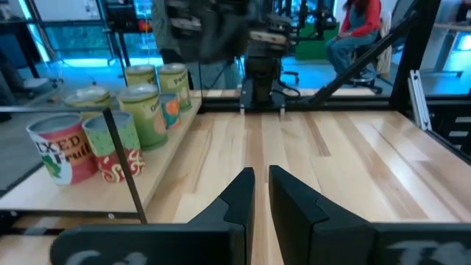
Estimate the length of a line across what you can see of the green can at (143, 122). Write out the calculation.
True size ≈ 10.9 cm
Edge pixels: (135, 85), (150, 148)
Size in the image = √((150 - 135)² + (148 - 85)²) = 65 px
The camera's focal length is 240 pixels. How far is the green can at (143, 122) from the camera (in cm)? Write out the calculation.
Distance from the camera = focal length × true size / size in the image = 240 × 10.9 / 65 = 40.2 cm
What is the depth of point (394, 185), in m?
0.384
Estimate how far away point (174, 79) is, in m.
0.511
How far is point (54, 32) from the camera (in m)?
3.475
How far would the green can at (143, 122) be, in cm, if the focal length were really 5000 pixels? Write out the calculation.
Distance from the camera = focal length × true size / size in the image = 5000 × 10.9 / 65 = 838.5 cm
